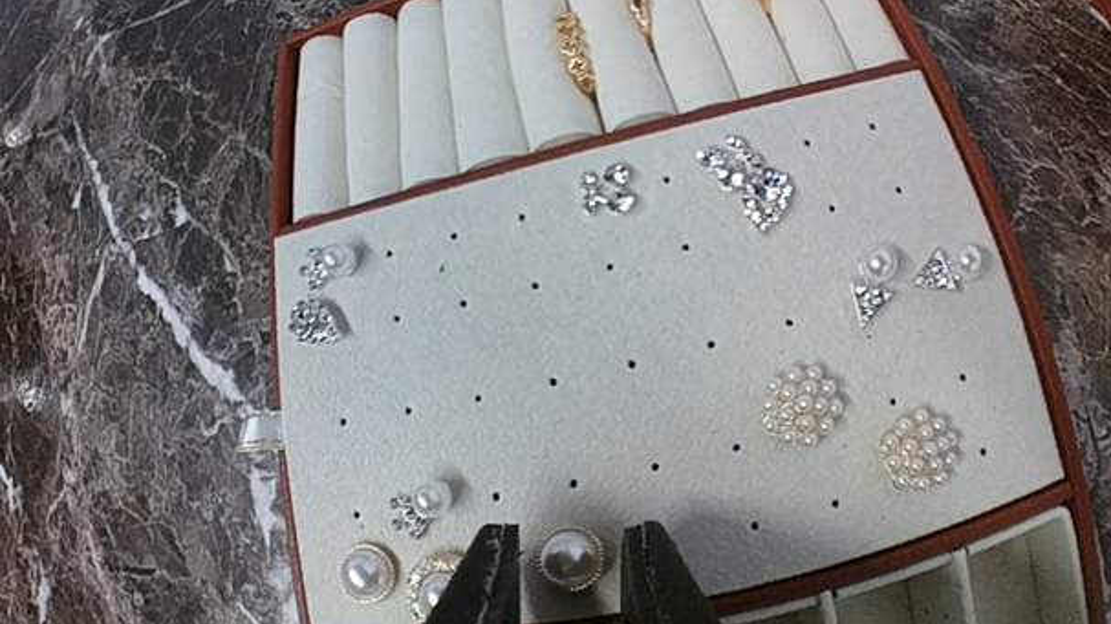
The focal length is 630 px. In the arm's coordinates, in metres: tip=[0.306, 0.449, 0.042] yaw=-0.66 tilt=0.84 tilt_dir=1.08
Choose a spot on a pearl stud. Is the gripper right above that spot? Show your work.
Pearl stud: at (568, 557)
Spot straight below the gripper: (577, 546)
Gap right in the image ≈ -0.002 m
Gap up in the image ≈ -0.001 m
Image right, in the arm's axes = (cos(yaw), sin(yaw)) = (cos(-0.66), sin(-0.66)) = (0.790, -0.613)
Image up, in the arm's axes = (-sin(yaw), cos(yaw)) = (0.613, 0.790)
Move = gap right * image right + gap up * image up = -0.002 * (0.790, -0.613) + (-0.001) * (0.613, 0.790) = (-0.002, 0.000) m
Target = tip + move = (0.306, 0.449) + (-0.002, 0.000) = (0.304, 0.449) m
Distance to move = sqrt((-0.002)^2 + 0.000^2) = 0.002 m
Lined up (within 0.02 m)? 0.002 < 0.02, so yes
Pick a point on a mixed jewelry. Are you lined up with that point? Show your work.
Mixed jewelry: at (802, 403)
Spot straight below the gripper: (577, 546)
Gap right in the image ≈ 0.038 m
Gap up in the image ≈ 0.022 m
Image right, in the arm's axes = (cos(yaw), sin(yaw)) = (cos(-0.66), sin(-0.66)) = (0.790, -0.613)
Image up, in the arm's axes = (-sin(yaw), cos(yaw)) = (0.613, 0.790)
Move = gap right * image right + gap up * image up = 0.038 * (0.790, -0.613) + 0.022 * (0.613, 0.790) = (0.044, -0.006) m
Target = tip + move = (0.306, 0.449) + (0.044, -0.006) = (0.350, 0.443) m
Distance to move = sqrt(0.044^2 + (-0.006)^2) = 0.044 m
Lined up (within 0.02 m)? 0.044 >= 0.02, so no
